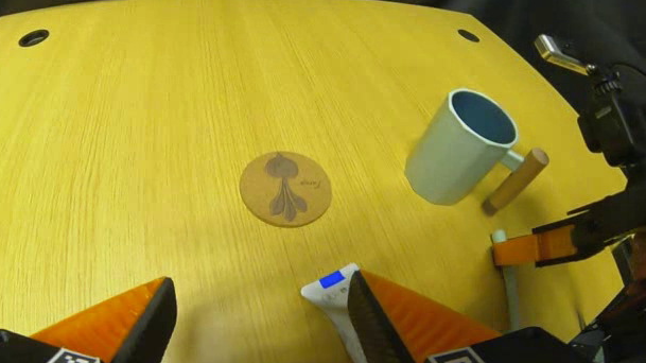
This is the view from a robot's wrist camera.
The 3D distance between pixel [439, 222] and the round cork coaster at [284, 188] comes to 137 millimetres.
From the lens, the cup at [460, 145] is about 235 millimetres away.
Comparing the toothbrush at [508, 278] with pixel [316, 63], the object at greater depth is pixel [316, 63].
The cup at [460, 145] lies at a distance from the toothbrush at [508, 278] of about 138 millimetres.
